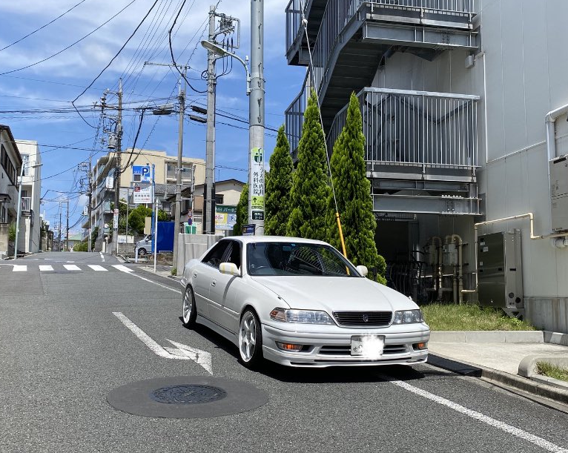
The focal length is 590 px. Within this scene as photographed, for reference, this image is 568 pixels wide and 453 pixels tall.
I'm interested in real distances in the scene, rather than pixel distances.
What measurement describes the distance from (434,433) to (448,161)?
8963 millimetres

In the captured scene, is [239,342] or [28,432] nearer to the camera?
[28,432]

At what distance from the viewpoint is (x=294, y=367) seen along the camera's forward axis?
19.7 feet

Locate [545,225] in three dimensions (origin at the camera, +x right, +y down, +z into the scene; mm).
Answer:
(4619, -25, 10404)

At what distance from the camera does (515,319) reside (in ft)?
35.0

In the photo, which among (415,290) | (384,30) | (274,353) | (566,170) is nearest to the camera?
(274,353)

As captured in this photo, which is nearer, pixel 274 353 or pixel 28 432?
pixel 28 432

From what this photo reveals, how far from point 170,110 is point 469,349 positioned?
2606cm

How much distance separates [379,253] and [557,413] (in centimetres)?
1107

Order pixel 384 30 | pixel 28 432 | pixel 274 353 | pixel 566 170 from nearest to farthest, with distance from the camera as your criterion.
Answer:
1. pixel 28 432
2. pixel 274 353
3. pixel 566 170
4. pixel 384 30

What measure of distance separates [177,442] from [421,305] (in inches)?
371

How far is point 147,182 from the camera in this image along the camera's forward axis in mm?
39947

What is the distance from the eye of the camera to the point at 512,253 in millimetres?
11129

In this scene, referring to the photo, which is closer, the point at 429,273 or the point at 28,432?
the point at 28,432

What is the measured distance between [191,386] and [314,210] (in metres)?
9.46

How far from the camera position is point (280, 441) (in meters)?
4.11

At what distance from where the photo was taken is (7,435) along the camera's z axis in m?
4.12

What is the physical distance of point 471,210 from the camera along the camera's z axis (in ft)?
40.5

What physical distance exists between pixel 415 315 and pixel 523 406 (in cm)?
142

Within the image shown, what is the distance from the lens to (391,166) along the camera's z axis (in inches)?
478

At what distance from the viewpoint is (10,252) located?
41.5 meters

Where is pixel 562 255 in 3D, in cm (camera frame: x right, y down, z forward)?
(475, 49, 1005)

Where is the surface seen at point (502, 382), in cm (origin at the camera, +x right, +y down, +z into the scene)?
(235, 169, 632)
